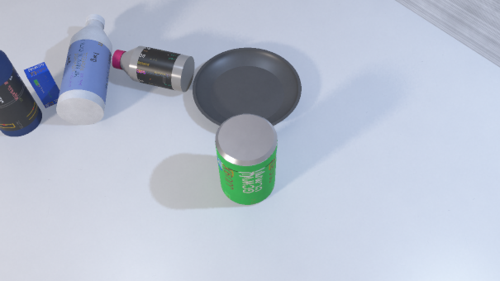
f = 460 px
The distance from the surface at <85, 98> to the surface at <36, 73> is 3.3 inches.
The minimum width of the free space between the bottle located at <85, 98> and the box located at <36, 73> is 0.3 inches.
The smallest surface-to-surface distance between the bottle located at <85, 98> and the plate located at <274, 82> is 5.0 inches.
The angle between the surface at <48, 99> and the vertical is 0 degrees.
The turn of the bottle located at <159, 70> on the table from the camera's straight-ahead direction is 72 degrees.
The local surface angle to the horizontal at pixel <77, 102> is 88 degrees.
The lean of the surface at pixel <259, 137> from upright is 90 degrees.
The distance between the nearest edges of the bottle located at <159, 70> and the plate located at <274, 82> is 0.3 inches.
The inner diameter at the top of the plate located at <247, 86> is 6.3 inches.
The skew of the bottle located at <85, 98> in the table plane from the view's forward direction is 4 degrees.
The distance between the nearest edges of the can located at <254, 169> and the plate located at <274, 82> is 1.3 inches.
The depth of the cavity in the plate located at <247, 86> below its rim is 0.6 inches.
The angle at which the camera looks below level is 56 degrees.
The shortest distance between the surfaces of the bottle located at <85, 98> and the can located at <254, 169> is 7.6 inches.
